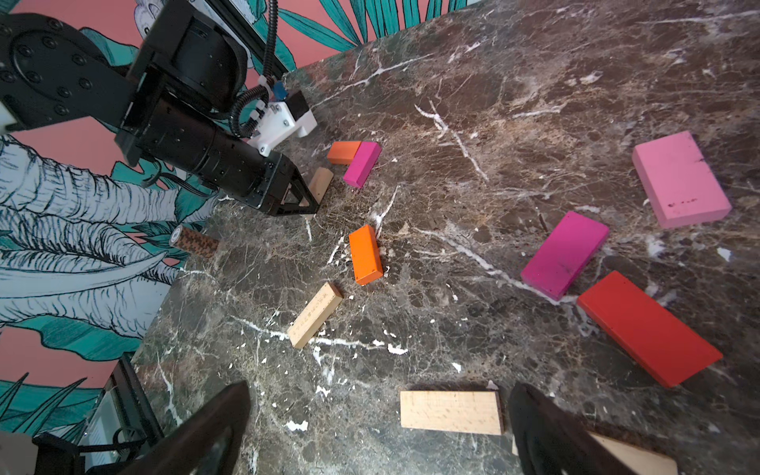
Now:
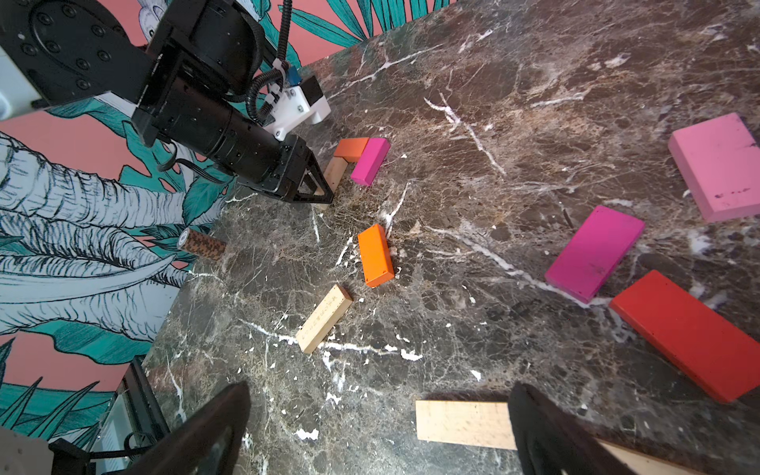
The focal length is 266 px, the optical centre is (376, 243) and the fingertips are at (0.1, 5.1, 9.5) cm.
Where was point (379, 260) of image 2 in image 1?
[369, 259]
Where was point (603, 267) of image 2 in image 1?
[571, 268]
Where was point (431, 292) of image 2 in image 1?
[417, 290]
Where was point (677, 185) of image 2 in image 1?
[639, 194]
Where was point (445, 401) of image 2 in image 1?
[427, 391]
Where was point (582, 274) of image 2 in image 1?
[553, 274]
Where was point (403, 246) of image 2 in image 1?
[392, 246]
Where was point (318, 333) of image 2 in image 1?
[309, 329]
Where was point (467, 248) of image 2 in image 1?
[451, 249]
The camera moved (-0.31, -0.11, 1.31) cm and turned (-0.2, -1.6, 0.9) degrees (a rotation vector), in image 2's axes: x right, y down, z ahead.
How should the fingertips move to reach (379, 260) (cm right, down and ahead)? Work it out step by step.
In image 1: (369, 259)
Lens distortion: small
Without the rotation = (369, 259) rotated by (0.2, 1.6, -0.9) degrees = (377, 258)
Disparity in x = 377 - 379 = -2 px, too small to triangulate
Estimated depth: about 28.0 cm
Right of the camera: about 0.4 cm
Down from the camera: about 1.6 cm
Offset = (right, down, depth) - fingertips = (0.4, 1.6, 28.0) - (0.1, 5.1, 9.5) = (0.3, -3.5, 18.5) cm
Between the fingers? no
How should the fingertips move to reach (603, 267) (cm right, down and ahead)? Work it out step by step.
In image 1: (571, 268)
Lens distortion: small
Without the rotation = (571, 268) rotated by (0.2, 1.6, -0.9) degrees = (583, 264)
Disparity in x = 583 - 603 = -20 px
Pixels from centre = 583 - 376 = 207 px
Depth = (focal length * move right - pixels from centre * move ahead) / disparity = (266 * (-0.31) - 207 * 1.31) / (-20) = (-82.46 - 271.17) / (-20) = -353.63 / (-20) = 17.7 cm
Right of the camera: about 15.1 cm
Down from the camera: about 1.4 cm
Offset = (right, down, depth) - fingertips = (15.1, 1.4, 17.7) - (0.1, 5.1, 9.5) = (15.0, -3.7, 8.2) cm
Between the fingers? no
